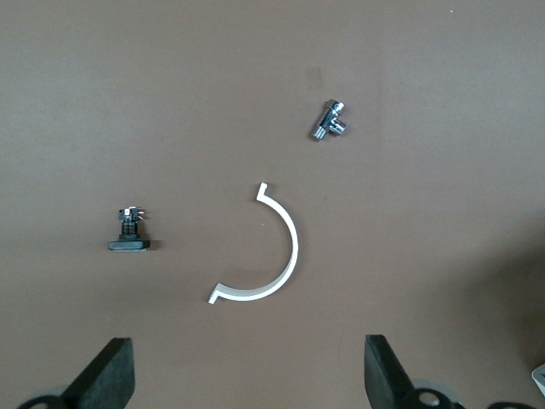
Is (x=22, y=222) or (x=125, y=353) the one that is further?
(x=22, y=222)

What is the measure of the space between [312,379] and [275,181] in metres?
0.316

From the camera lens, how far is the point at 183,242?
1.930 feet

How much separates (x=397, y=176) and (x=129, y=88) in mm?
409

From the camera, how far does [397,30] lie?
1.793 ft

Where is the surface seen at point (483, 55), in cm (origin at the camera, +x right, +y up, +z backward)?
(30.3, 21.4, -55.0)

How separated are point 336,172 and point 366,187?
5.0cm

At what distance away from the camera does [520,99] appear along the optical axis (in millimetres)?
557

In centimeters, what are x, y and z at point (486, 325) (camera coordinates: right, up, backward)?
(33.2, -18.8, -60.2)

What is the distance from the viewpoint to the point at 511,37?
1.792 ft

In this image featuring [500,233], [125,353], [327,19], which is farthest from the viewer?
[500,233]

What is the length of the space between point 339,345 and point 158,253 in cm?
31.1

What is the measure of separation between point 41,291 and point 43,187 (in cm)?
16.0

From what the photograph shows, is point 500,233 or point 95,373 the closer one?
point 95,373

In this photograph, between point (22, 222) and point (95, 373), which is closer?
point (95, 373)

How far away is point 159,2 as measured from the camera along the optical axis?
1.784 ft

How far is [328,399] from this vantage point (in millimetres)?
619

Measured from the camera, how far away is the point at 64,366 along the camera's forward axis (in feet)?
2.016

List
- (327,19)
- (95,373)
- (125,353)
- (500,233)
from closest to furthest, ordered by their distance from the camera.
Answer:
1. (95,373)
2. (125,353)
3. (327,19)
4. (500,233)

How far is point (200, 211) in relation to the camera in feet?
1.910

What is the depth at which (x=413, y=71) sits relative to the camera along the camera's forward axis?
0.554 m

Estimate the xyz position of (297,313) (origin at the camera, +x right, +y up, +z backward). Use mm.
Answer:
(39, -167, -601)

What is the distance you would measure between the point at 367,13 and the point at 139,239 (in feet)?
1.502
